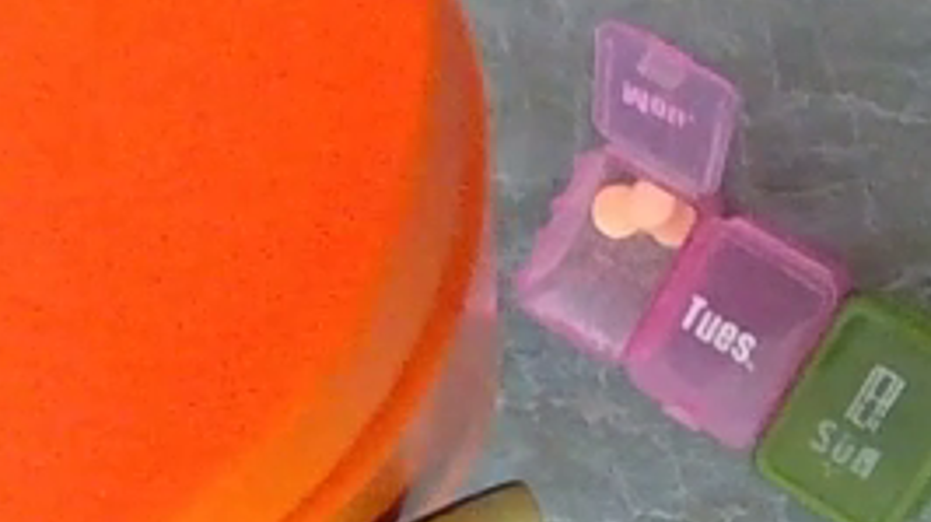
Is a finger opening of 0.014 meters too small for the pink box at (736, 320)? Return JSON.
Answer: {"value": true}
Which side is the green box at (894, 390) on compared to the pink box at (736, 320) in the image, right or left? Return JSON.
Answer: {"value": "right"}
